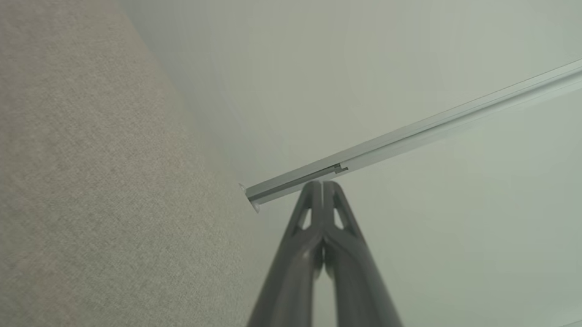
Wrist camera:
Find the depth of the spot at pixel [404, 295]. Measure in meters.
0.983 m
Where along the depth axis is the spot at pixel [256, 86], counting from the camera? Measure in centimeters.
66.3 cm
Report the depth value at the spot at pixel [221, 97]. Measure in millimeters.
676 mm
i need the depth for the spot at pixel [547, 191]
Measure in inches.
30.9 in
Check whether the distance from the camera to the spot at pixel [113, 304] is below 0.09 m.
No
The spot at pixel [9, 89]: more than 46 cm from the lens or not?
No
